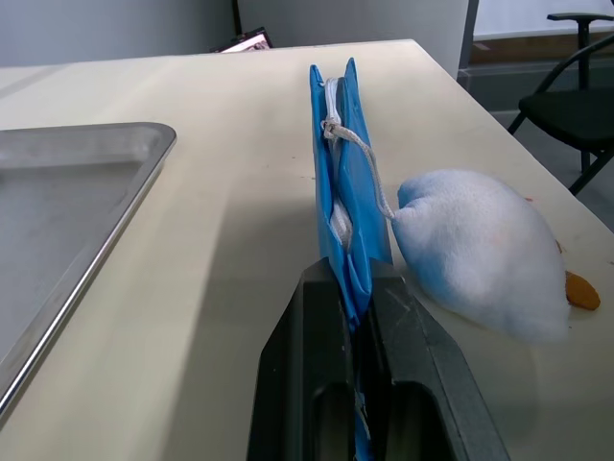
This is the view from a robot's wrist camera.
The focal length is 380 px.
**Could you estimate how far the point at (44, 351) is from the camera? Answer in inches.**
6.4 inches

**For the log: distance between the point at (472, 232) and the point at (326, 206)? Answer in inches.**
2.8 inches

**Compare the depth of the point at (429, 291) and the point at (346, 311); which is closer to the camera?**
the point at (346, 311)

**is the point at (434, 230) further away than 7 inches from cam**
no

**Check: the point at (472, 232) nearer than 9.1 inches to camera?**
yes

